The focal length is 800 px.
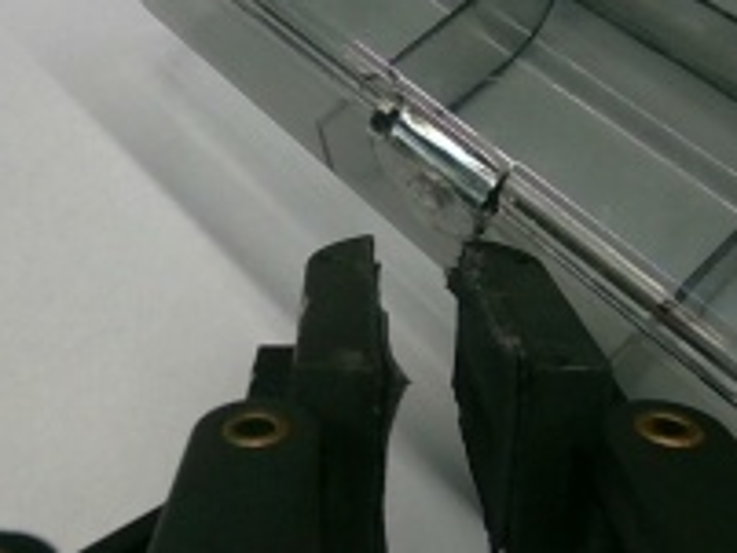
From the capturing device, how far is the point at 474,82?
15.7 centimetres

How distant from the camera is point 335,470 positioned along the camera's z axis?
7.7cm

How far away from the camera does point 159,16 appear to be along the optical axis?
0.545 ft

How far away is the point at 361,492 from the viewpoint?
0.077 metres

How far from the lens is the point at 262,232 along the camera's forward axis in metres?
0.151

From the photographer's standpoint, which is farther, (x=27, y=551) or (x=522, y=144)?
(x=522, y=144)

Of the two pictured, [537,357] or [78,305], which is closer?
[537,357]

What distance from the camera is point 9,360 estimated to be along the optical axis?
0.473 feet

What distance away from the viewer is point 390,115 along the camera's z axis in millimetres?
99

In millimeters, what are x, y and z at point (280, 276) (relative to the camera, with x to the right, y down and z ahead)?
(-16, 0, 147)

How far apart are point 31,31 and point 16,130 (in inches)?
1.15

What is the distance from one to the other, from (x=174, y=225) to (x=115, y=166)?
2.1 cm

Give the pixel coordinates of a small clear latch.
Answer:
(438,159)

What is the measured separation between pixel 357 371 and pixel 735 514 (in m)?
0.033

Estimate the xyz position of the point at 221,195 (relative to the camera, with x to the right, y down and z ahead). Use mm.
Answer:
(-29, -16, 156)

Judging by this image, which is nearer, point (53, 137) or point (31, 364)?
point (31, 364)

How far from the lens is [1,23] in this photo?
0.606 feet

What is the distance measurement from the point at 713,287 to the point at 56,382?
115 millimetres
